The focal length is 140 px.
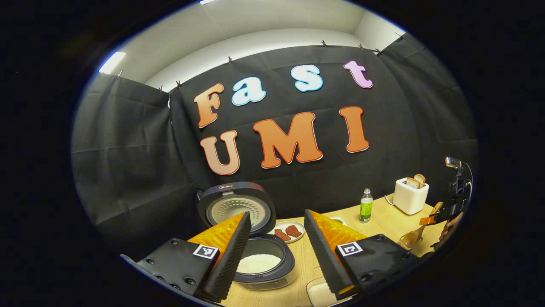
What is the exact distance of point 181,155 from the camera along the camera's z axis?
0.97 m

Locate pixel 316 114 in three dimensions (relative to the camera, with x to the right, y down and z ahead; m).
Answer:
(0.254, -0.272, 0.727)

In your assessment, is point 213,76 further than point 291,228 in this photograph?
Yes

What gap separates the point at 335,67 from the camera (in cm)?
66.0

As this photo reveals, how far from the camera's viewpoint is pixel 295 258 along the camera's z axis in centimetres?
39.5

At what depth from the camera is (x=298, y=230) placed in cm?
60.1

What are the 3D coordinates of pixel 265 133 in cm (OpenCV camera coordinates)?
(-4.6, -15.4, 80.4)

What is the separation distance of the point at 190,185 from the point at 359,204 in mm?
1277

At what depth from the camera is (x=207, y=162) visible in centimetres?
99.3

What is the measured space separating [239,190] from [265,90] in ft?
2.43

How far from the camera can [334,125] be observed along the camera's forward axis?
707 mm

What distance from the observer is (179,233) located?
659 mm

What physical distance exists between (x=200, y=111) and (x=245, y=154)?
1.800 ft

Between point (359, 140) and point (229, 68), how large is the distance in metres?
1.09

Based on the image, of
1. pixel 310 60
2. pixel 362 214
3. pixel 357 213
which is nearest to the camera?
pixel 362 214

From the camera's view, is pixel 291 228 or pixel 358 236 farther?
pixel 291 228

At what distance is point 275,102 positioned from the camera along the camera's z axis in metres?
0.78

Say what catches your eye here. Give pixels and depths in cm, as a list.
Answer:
- rice cooker [255, 238]: 40.6 cm
